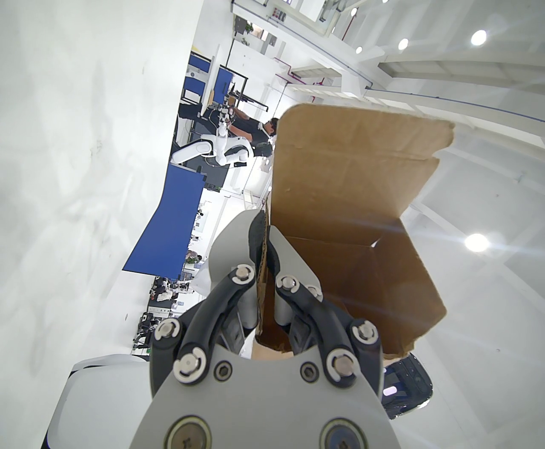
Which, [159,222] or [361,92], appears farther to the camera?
[361,92]

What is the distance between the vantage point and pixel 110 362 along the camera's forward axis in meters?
0.43

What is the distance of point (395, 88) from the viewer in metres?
5.63

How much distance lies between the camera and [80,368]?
1.245 ft

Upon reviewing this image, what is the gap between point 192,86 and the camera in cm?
221.0

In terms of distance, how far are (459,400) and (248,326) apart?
6.24 metres

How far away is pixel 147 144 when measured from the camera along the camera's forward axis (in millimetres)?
361

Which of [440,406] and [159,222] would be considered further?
[440,406]

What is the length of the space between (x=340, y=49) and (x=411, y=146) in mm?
7744

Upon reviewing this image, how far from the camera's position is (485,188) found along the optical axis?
12.291 feet

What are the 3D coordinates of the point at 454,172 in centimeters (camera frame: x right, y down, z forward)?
(425.1, -129.9, 432.2)

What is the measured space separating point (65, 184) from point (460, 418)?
6.55 metres

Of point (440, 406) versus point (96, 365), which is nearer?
point (96, 365)

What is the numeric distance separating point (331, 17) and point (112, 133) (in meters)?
7.86

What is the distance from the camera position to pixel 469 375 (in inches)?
138.91

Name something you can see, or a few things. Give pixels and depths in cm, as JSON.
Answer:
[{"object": "carton", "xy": [354, 203], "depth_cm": 16.8}]

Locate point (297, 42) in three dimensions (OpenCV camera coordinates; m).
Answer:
(0.907, -5.248, 5.413)

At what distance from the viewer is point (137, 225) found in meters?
0.45
